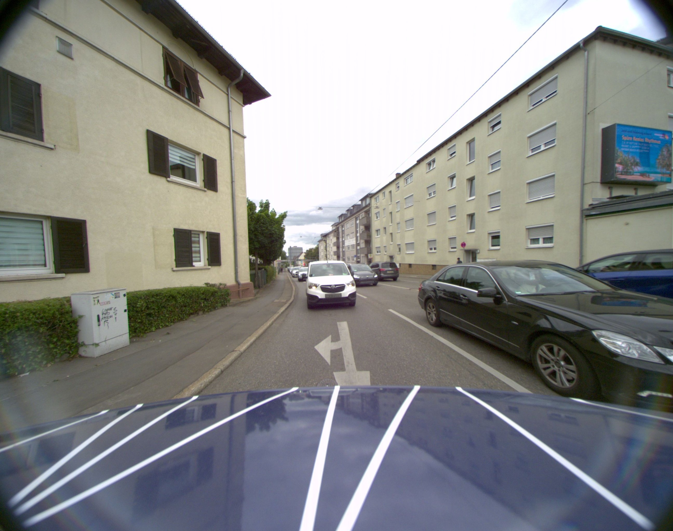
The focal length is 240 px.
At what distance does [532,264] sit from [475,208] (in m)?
6.42

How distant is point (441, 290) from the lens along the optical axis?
508cm

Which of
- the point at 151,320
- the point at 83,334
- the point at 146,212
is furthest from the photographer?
the point at 146,212

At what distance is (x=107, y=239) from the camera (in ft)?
20.5

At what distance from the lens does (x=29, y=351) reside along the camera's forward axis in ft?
10.3

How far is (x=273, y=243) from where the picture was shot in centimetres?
1523

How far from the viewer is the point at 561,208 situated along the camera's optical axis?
13.3 m

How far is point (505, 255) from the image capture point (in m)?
16.8

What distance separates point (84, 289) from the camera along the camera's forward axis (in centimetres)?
582

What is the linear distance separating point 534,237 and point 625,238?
416cm

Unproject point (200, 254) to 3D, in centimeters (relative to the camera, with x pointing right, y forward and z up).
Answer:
(-513, 885, 49)

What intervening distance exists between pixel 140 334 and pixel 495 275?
709 cm

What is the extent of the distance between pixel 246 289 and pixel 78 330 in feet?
22.7

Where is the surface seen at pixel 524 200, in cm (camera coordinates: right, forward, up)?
(1210, 1534, 437)

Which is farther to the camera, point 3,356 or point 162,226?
point 162,226

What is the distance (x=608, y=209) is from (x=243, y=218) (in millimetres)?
17075

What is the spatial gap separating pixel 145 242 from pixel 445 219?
2303 centimetres

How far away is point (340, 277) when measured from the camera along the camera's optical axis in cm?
952

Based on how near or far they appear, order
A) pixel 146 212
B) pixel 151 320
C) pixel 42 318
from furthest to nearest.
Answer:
pixel 146 212 → pixel 151 320 → pixel 42 318

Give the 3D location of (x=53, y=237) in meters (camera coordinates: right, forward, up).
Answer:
(-6.42, 5.33, 0.68)

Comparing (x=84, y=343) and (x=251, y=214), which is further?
(x=251, y=214)

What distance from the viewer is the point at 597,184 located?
12.0 m

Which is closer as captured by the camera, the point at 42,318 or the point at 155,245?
the point at 42,318
